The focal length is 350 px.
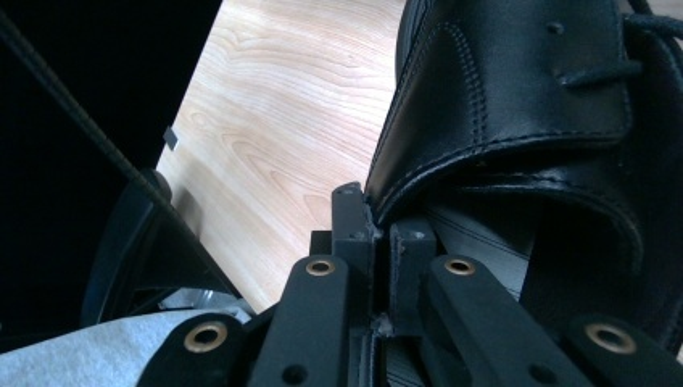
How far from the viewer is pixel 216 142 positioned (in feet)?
1.479

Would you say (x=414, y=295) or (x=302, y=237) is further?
(x=302, y=237)

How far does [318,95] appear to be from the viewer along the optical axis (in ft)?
1.135

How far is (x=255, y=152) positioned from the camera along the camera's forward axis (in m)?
0.395

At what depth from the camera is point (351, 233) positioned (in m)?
0.082

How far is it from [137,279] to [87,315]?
8.8 centimetres

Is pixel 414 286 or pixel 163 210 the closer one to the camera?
pixel 414 286

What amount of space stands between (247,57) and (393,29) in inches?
8.54

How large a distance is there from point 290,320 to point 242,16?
0.496 m

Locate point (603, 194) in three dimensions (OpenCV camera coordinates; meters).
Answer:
(0.054, 0.000, 0.072)

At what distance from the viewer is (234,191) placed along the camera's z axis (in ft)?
1.336

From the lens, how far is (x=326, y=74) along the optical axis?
34.3cm

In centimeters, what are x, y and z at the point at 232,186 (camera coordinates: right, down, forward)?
(-12.7, -0.8, 41.2)

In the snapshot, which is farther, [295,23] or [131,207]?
[131,207]

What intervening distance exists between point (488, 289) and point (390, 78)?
25.7cm

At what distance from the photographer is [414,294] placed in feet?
0.266

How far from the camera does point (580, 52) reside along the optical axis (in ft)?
0.255

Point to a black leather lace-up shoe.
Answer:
(516,97)
